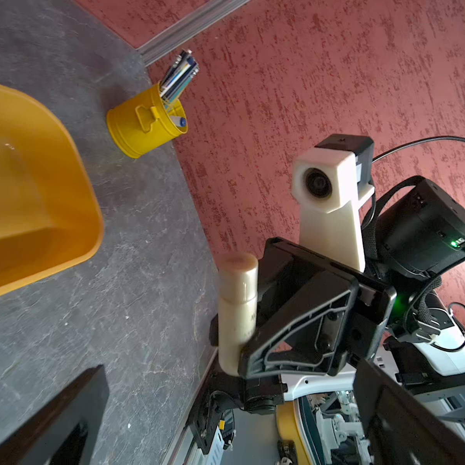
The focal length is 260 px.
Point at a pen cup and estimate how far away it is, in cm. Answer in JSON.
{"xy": [142, 128], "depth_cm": 45.5}
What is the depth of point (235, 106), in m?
0.73
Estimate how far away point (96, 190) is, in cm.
40.2
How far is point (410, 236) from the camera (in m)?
0.21
